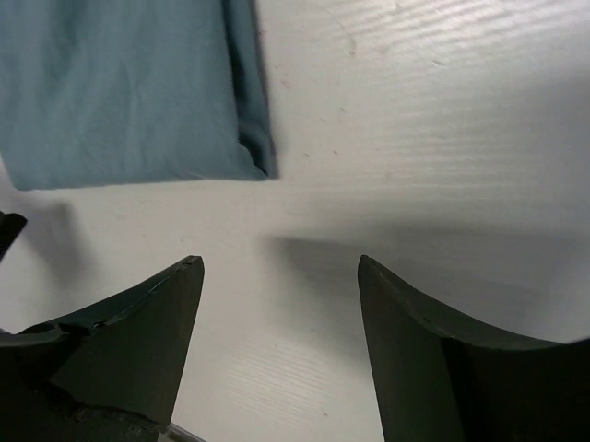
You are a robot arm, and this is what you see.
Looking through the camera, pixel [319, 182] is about 15.6 centimetres away.
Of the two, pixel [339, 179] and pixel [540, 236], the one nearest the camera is pixel [540, 236].
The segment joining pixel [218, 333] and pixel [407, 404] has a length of 17.1 centimetres.
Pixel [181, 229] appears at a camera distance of 22.0 centimetres.
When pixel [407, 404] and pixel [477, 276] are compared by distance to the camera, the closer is pixel [407, 404].
